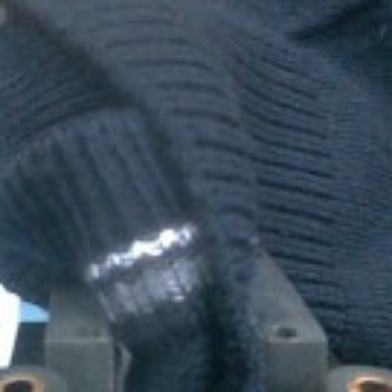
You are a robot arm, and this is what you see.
Q: How far from the camera would you say the point at <155, 167> is?
A: Roughly 3.4in.
Q: How far from the camera would you say the sweater at <169, 283> is?
A: Roughly 3.3in.
Q: How far from the camera would you say the point at <167, 280> is?
A: Roughly 3.3in.
Q: How far from the camera would you say the point at <143, 265> is?
A: Roughly 3.4in.
Q: How far from the camera would you say the point at <99, 367> is?
A: Roughly 3.0in.
